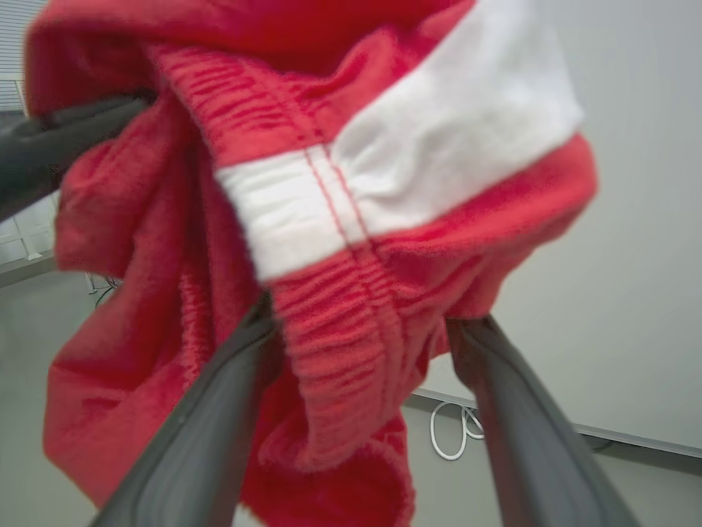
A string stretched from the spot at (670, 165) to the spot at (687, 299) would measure 20.2 centimeters.
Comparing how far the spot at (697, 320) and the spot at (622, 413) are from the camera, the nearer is the spot at (697, 320).
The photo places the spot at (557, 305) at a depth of 58.0 centimeters.
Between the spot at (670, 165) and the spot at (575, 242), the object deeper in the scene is the spot at (575, 242).
